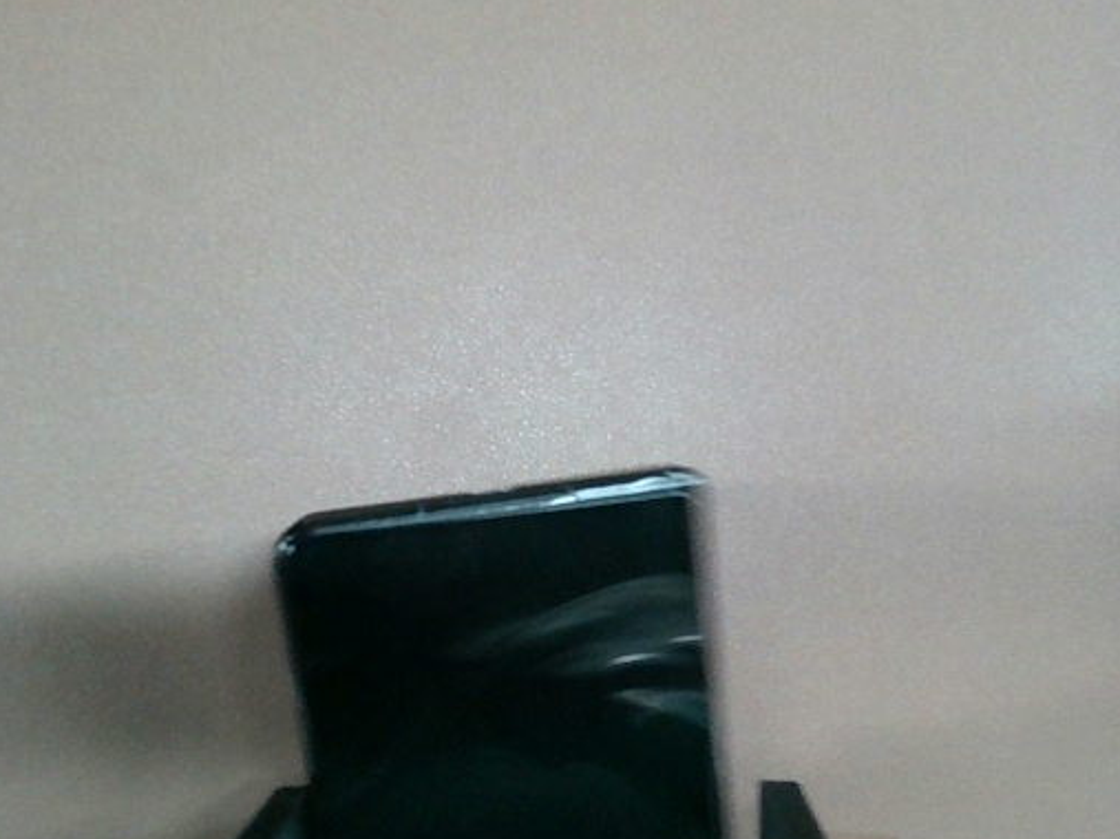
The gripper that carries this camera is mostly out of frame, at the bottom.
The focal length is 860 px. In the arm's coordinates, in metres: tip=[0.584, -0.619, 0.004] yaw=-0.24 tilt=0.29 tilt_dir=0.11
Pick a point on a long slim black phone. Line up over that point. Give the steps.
Long slim black phone: pixel (513, 745)
Spot straight below the gripper: (543, 810)
Error right in the picture ≈ -0.009 m
Error up in the picture ≈ 0.018 m
Picture right, in the arm's axes = (cos(yaw), sin(yaw)) = (cos(-0.24), sin(-0.24)) = (0.971, -0.238)
Picture up, in the arm's axes = (-sin(yaw), cos(yaw)) = (0.238, 0.971)
Move = error right · picture right + error up · picture up = -0.009 · (0.971, -0.238) + 0.018 · (0.238, 0.971) = (-0.004, 0.020) m
Target = tip + move = (0.584, -0.619) + (-0.004, 0.020) = (0.580, -0.599) m
Length of the move = √((-0.004)² + 0.020²) = 0.02040 m
Already lined up (within 0.02 m)? 0.02040 ≥ 0.02, so no
